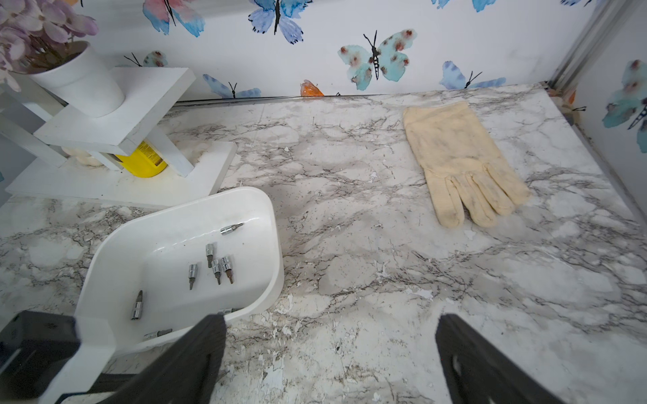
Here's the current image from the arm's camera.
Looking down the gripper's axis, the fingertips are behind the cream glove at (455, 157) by 12.0 inches.
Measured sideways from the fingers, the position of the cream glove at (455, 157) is 8.4 inches right.
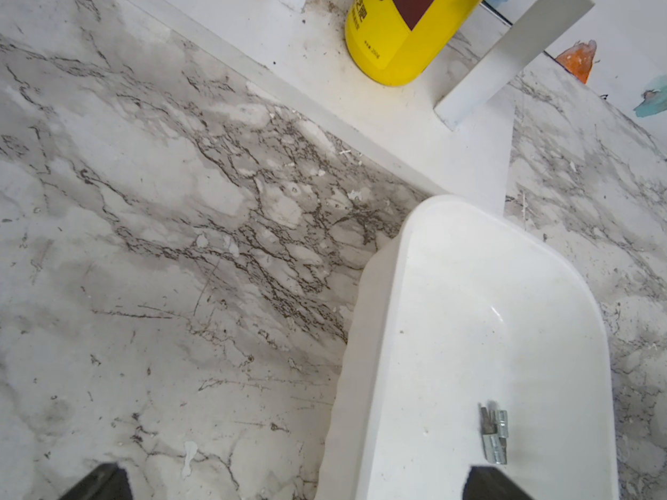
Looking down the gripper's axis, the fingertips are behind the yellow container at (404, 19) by 8.7 inches.
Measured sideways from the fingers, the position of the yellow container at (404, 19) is 2.8 inches right.
